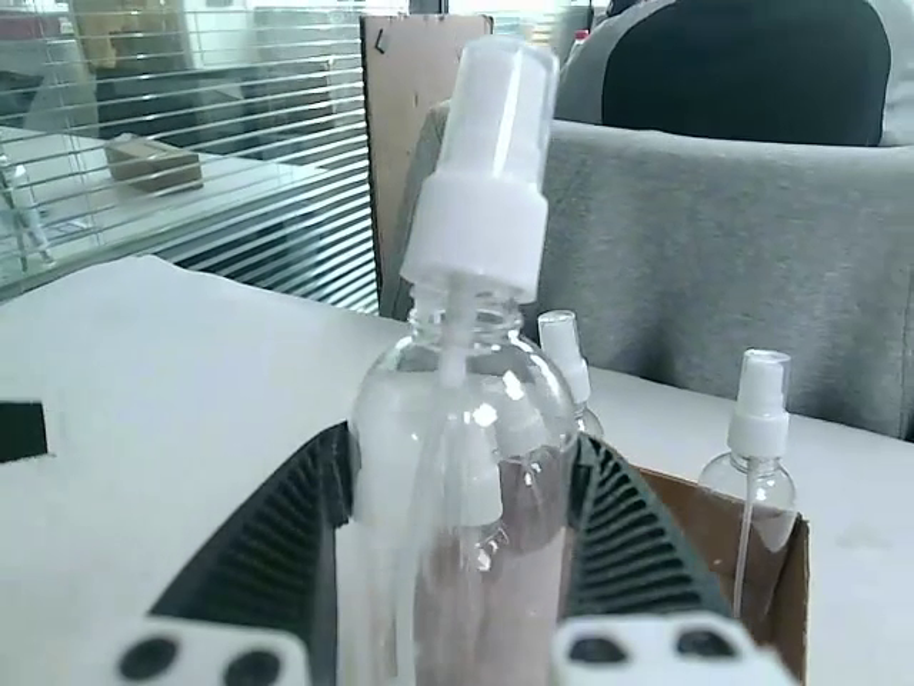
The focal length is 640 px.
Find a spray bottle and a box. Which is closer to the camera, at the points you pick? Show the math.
Spray bottle: at (464, 432), depth: about 11.5 cm
Box: at (150, 165), depth: about 92.7 cm
Compare the depths: 11.5 < 92.7
Answer: spray bottle
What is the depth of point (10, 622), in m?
0.324
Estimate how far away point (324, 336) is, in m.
0.595
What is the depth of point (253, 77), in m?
1.060
